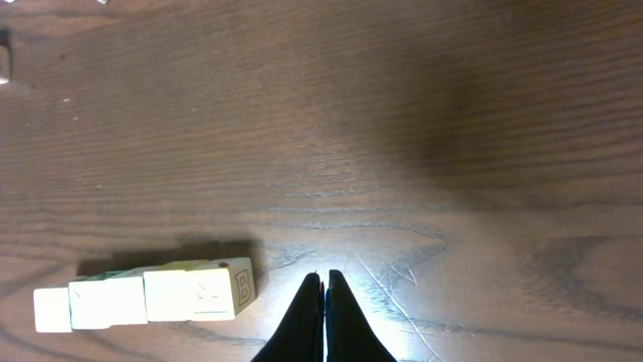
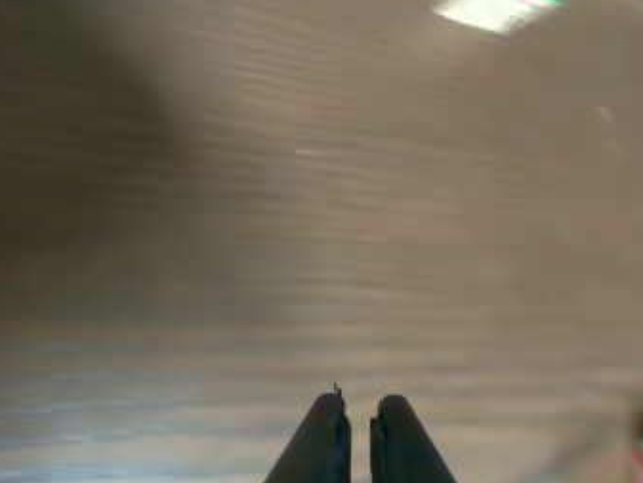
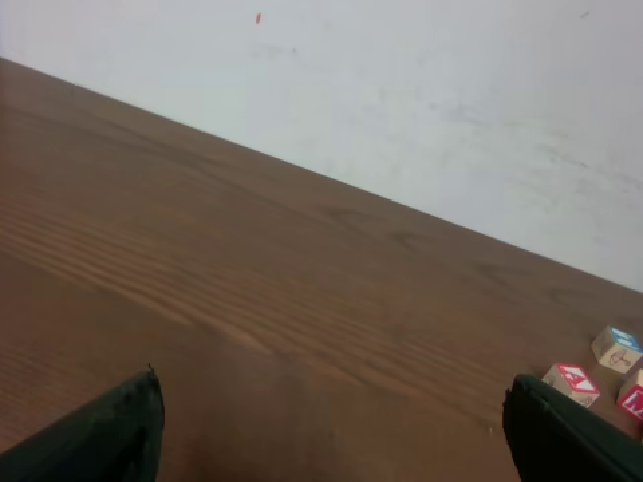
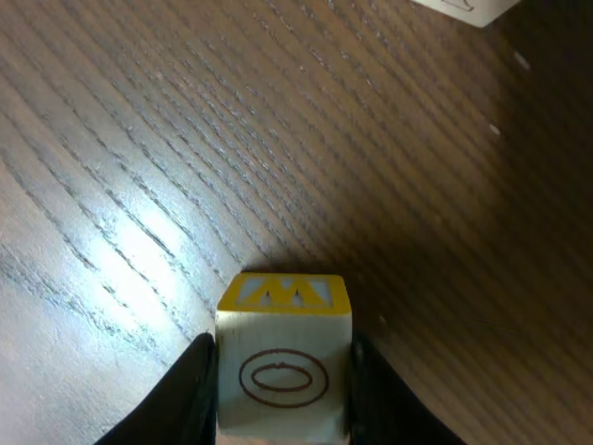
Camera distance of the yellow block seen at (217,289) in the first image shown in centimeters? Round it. 19 cm
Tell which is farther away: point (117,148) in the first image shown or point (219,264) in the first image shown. point (117,148) in the first image shown
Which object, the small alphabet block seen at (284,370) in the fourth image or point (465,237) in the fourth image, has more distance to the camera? point (465,237) in the fourth image
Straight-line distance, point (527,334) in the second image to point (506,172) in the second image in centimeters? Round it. 6 cm
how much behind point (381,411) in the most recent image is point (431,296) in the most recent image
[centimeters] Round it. 5 cm
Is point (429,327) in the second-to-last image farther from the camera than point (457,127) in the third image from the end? yes
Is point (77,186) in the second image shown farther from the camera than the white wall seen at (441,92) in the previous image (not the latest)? no
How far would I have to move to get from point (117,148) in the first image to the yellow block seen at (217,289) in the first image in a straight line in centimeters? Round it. 14 cm
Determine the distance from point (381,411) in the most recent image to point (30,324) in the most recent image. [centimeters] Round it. 11 cm
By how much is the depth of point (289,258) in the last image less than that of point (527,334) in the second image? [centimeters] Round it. 12 cm
